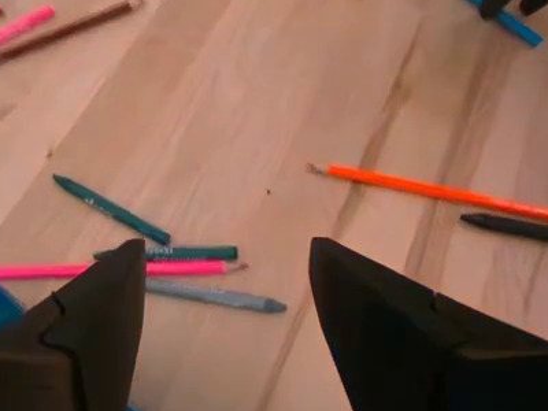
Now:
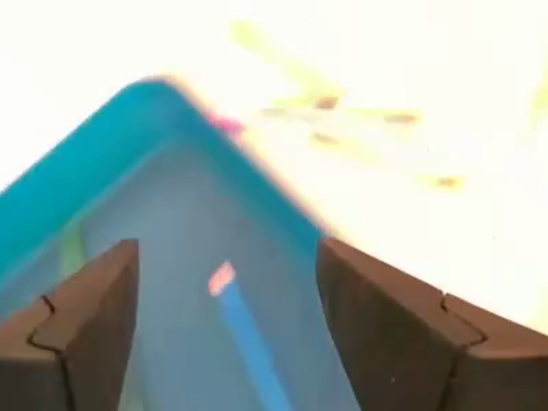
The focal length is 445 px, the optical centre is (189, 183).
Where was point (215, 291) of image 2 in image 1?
out of view
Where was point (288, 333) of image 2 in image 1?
out of view
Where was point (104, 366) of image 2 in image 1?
on the gripper
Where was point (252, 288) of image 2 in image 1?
out of view
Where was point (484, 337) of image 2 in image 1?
on the gripper
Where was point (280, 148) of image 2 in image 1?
hidden
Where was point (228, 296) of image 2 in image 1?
out of view
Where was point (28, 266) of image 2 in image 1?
out of view
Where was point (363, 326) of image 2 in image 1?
on the gripper
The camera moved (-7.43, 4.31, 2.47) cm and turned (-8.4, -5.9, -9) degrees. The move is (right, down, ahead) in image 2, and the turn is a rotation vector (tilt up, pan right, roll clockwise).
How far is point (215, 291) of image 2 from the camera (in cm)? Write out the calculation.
In image 1: out of view, so can't triangulate
Estimated depth: about 23.3 cm
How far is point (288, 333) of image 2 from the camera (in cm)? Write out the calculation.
In image 1: out of view, so can't triangulate
Estimated depth: about 22.5 cm
